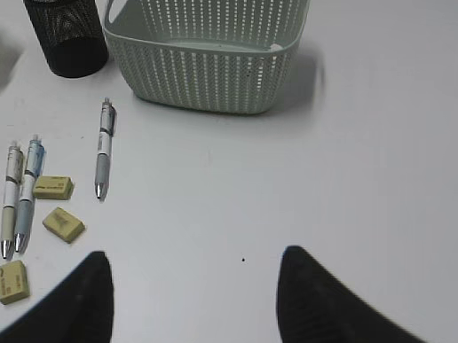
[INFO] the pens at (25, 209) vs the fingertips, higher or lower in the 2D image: higher
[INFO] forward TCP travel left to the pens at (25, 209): 11 inches
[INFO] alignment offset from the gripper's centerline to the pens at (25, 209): 6 inches to the left; 4 inches down
